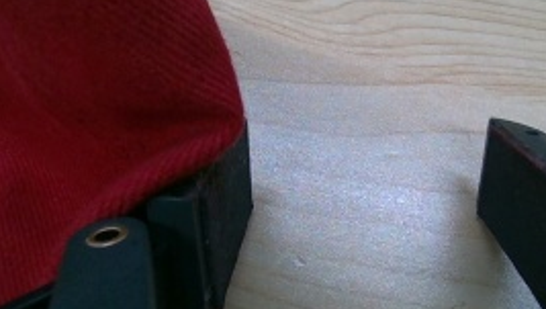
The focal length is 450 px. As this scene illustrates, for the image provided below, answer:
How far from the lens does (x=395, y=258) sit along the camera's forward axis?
0.108 m

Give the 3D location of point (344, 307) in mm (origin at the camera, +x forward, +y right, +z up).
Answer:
(105, 17, -36)

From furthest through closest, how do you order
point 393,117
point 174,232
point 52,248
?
point 393,117 → point 52,248 → point 174,232

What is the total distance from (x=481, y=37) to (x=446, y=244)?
6.8 cm

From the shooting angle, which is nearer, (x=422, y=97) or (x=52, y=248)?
(x=52, y=248)

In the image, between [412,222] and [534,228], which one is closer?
[534,228]

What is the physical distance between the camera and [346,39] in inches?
5.39

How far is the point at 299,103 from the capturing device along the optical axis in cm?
12.9

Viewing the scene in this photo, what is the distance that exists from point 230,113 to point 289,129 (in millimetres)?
41

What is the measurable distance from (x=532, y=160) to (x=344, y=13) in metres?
0.086

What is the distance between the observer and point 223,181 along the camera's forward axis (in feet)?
0.268

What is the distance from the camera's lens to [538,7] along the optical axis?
136 millimetres

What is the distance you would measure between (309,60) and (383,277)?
6.7cm

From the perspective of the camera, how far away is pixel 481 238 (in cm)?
10.8

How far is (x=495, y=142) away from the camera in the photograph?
3.33 inches

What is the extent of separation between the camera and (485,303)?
10.1 centimetres

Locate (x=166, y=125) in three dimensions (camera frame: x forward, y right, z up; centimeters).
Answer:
(8.9, -2.0, 0.6)

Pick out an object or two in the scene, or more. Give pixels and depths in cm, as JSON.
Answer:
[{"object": "red cap fabric", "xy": [52, 76], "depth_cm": 9.3}]
